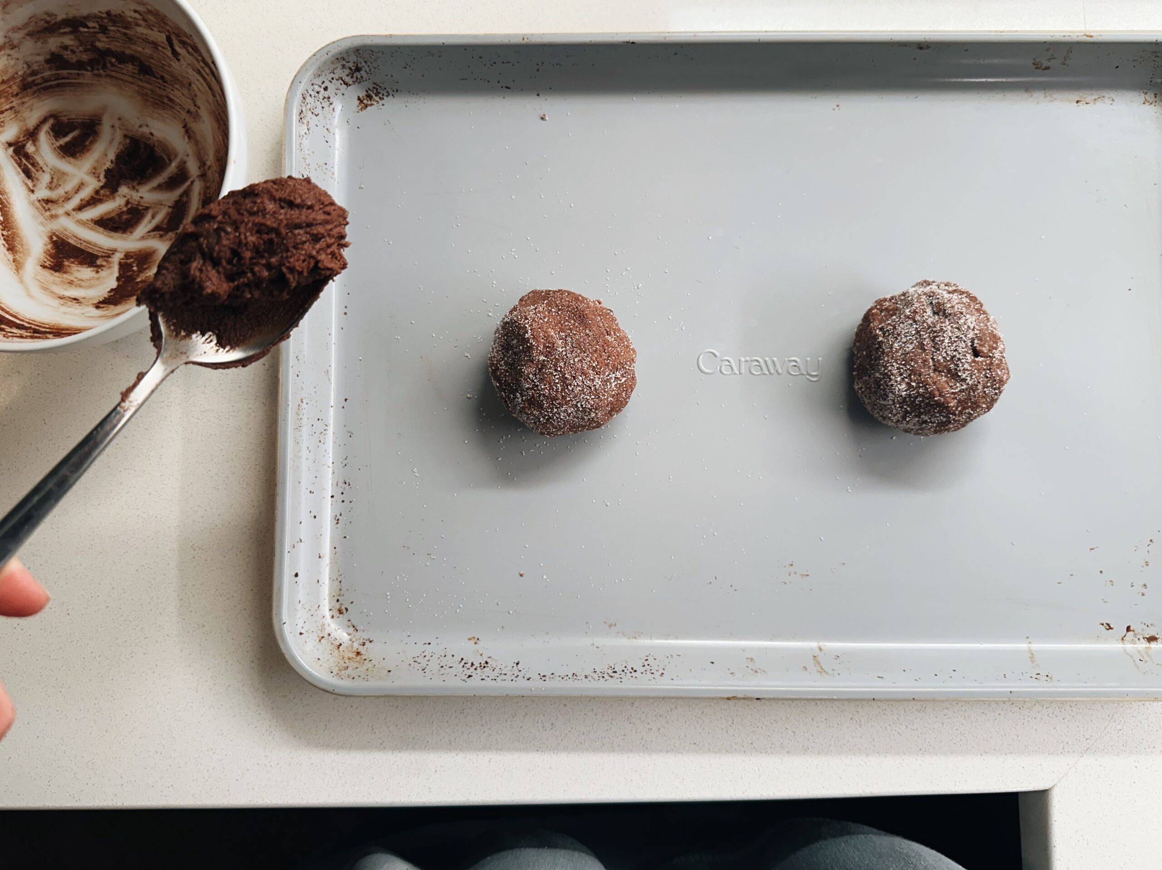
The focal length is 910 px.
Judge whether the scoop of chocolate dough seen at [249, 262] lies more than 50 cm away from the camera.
no
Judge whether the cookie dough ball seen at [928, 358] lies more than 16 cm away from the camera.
yes
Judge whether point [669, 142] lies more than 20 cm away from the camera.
yes
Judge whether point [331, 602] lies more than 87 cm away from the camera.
no
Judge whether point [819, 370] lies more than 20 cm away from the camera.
yes
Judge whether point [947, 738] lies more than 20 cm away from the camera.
yes
